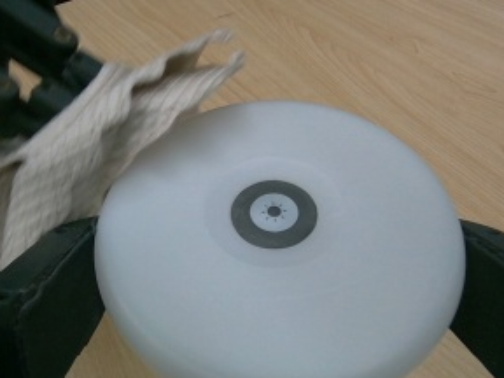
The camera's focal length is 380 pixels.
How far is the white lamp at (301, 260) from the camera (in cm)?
7.3
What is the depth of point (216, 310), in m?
0.07
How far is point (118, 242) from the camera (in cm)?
7.4
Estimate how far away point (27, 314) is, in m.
0.06
